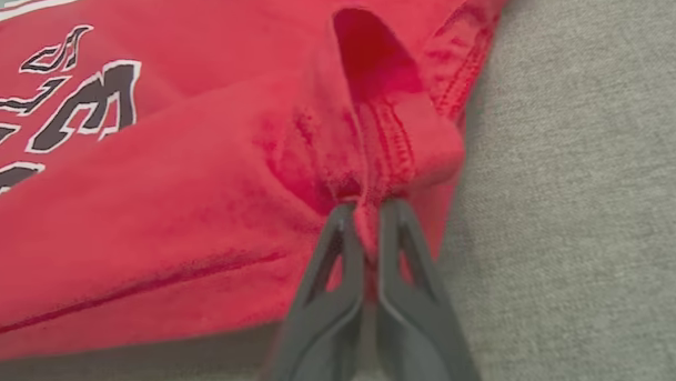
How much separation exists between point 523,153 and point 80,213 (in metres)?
0.118

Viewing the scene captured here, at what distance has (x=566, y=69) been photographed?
0.534ft

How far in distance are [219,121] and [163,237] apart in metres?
0.032

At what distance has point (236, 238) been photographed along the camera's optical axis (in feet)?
0.404

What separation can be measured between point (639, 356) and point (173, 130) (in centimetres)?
12.2

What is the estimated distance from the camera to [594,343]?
0.379 ft

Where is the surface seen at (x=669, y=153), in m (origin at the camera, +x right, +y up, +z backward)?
(0.084, 0.009, -0.135)

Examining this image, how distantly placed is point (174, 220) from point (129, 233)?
0.50 inches

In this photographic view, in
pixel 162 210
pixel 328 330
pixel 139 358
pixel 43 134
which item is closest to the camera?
pixel 328 330

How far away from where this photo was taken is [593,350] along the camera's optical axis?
11.4 cm

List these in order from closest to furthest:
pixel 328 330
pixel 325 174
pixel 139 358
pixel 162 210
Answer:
1. pixel 328 330
2. pixel 325 174
3. pixel 162 210
4. pixel 139 358

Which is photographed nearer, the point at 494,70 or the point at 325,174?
the point at 325,174

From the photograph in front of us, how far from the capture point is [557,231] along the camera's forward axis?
5.24 inches

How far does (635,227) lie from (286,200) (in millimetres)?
82

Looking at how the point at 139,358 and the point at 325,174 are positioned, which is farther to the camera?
the point at 139,358

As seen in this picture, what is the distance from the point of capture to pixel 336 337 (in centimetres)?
7.3

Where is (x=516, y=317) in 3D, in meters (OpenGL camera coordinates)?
(0.041, -0.029, -0.124)

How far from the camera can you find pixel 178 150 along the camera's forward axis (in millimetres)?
139

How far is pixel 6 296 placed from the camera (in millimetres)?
139

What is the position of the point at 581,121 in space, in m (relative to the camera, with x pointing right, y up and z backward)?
(0.068, 0.019, -0.149)

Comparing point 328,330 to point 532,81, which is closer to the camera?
point 328,330

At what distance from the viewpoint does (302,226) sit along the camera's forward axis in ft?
0.389

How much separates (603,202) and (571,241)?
1.4cm
